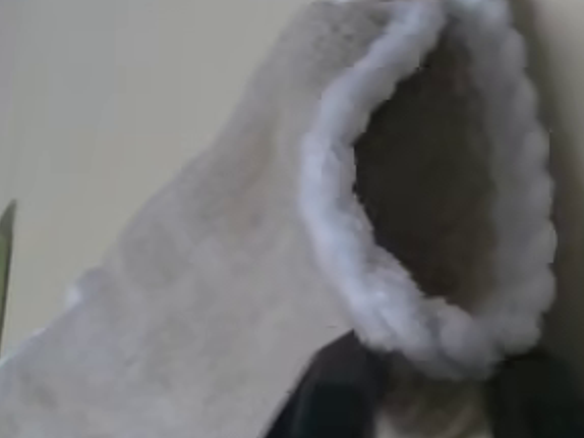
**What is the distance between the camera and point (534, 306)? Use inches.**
Roughly 4.8 inches.

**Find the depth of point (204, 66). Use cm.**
Roughly 30.3 centimeters.

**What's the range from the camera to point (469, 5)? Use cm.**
Roughly 14.9 centimeters.

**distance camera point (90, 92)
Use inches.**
Roughly 17.8 inches.

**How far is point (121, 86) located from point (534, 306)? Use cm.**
Roughly 31.0 centimeters.

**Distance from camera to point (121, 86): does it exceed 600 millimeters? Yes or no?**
No.

